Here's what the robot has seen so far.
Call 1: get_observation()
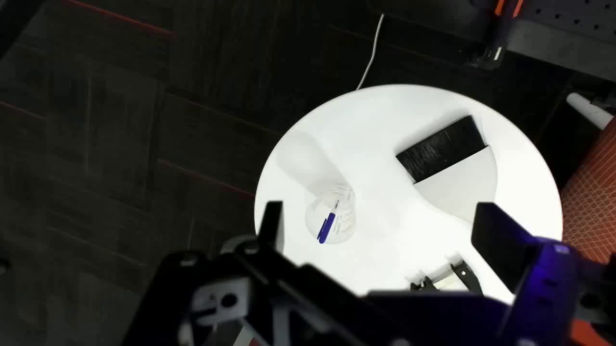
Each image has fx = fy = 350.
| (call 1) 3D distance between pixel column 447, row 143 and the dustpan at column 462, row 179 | 8 cm |
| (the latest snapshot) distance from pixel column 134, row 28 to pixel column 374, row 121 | 116 cm |
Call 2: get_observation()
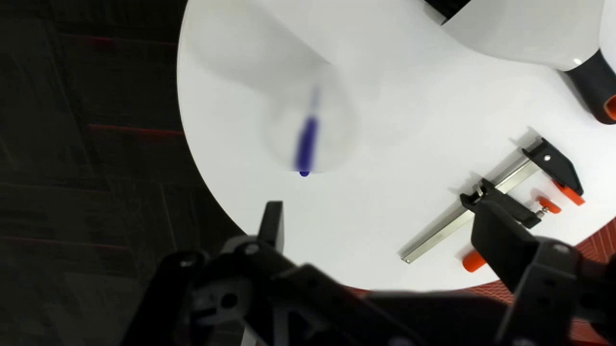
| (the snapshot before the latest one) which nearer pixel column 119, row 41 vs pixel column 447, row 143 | pixel column 447, row 143 |
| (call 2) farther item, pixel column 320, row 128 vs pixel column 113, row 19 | pixel column 113, row 19 |
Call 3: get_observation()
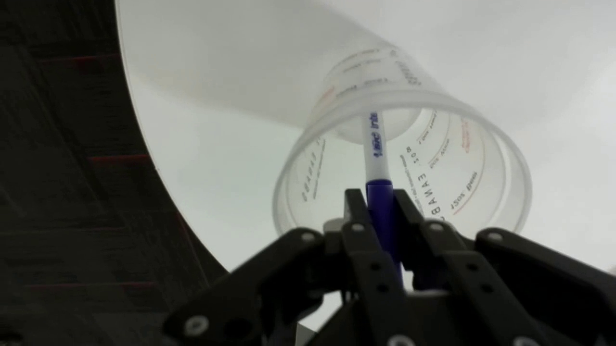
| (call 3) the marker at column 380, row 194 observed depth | 16 cm |
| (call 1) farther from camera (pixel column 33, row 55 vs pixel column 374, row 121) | pixel column 33, row 55 |
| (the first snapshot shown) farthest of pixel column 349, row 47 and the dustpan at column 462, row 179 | pixel column 349, row 47 |
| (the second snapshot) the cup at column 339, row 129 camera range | 44 cm |
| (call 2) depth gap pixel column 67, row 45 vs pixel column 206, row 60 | 67 cm |
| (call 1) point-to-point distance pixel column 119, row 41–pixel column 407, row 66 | 112 cm |
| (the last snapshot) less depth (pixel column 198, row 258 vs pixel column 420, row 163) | pixel column 420, row 163 |
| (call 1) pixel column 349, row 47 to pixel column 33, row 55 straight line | 133 cm |
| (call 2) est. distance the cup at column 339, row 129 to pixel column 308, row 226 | 17 cm |
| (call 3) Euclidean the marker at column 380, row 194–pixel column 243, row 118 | 11 cm |
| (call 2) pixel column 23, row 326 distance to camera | 194 cm |
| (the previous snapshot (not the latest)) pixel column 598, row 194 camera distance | 47 cm |
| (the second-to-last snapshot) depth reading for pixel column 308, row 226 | 53 cm |
